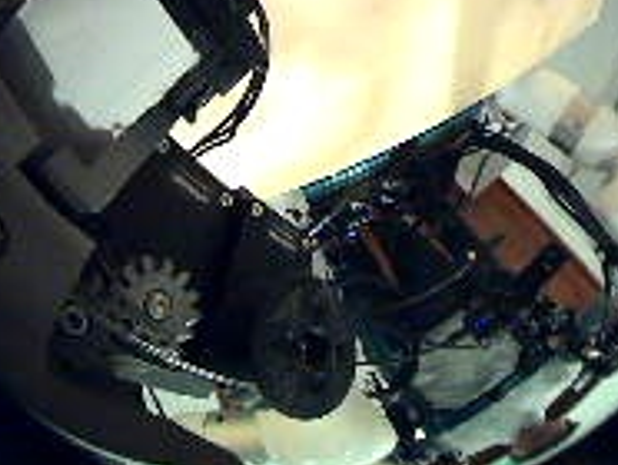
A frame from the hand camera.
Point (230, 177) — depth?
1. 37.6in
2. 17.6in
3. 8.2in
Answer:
3.
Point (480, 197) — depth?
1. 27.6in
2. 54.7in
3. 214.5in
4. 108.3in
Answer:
2.
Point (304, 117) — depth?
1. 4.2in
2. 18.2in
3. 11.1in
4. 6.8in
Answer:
4.
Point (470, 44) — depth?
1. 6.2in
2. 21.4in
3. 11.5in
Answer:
1.
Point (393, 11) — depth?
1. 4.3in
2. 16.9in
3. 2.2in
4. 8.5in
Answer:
1.
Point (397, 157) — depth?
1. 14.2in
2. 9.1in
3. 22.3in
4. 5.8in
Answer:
1.
